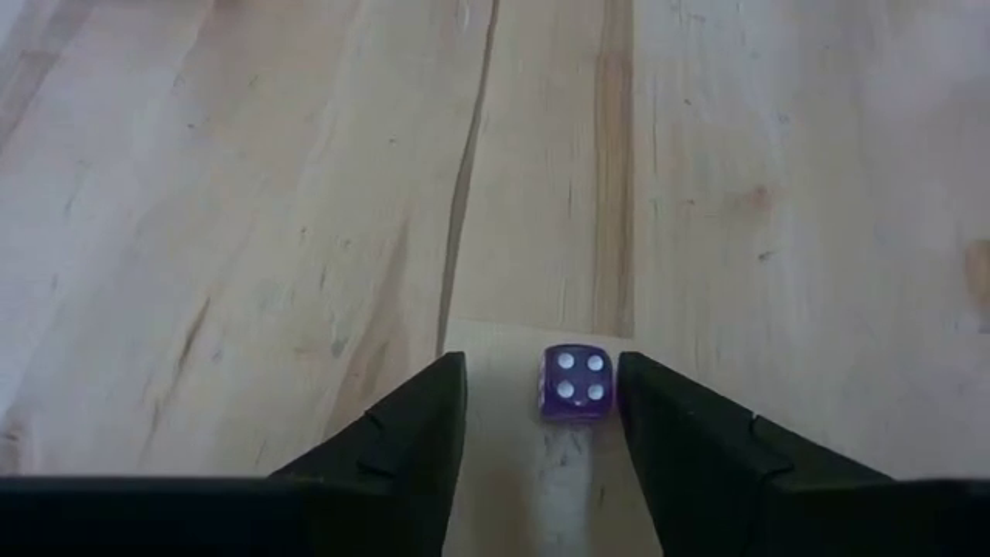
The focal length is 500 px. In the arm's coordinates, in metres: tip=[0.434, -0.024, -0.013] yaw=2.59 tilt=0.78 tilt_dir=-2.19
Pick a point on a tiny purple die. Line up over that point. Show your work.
Tiny purple die: pixel (576, 365)
Spot straight below the gripper: (545, 370)
Gap right in the picture ≈ 0.006 m
Gap up in the picture ≈ -0.001 m
Picture right, in the arm's axes = (cos(yaw), sin(yaw)) = (cos(2.59), sin(2.59)) = (-0.852, 0.524)
Picture up, in the arm's axes = (-sin(yaw), cos(yaw)) = (-0.524, -0.852)
Move = gap right * picture right + gap up * picture up = 0.006 * (-0.852, 0.524) + (-0.001) * (-0.524, -0.852) = (-0.005, 0.004) m
New position = tip + move = (0.434, -0.024) + (-0.005, 0.004) = (0.429, -0.020) m
Distance to move = sqrt((-0.005)^2 + 0.004^2) = 0.006 m
Lined up before moving (within 0.02 m)? 0.006 < 0.02, so yes
